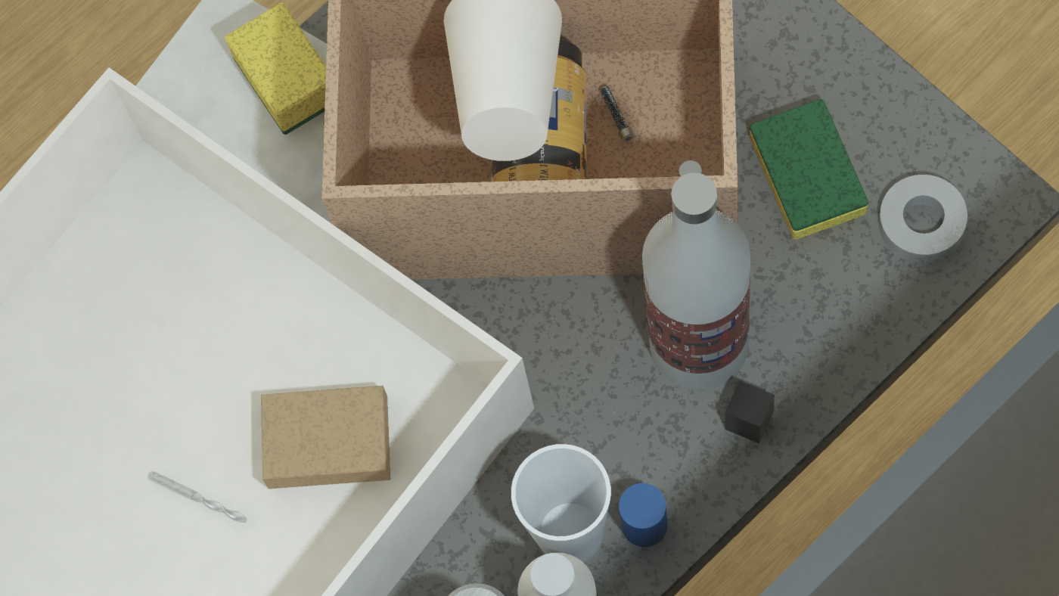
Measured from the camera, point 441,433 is 1.9 m away.
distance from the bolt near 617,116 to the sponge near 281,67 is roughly 0.3 m
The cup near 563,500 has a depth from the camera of 1.9 m.
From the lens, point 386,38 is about 2.0 m away.
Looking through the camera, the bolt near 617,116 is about 2.0 m away.
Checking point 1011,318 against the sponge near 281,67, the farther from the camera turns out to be point 1011,318.
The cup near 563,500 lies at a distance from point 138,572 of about 0.3 m.
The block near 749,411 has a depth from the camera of 1.9 m.
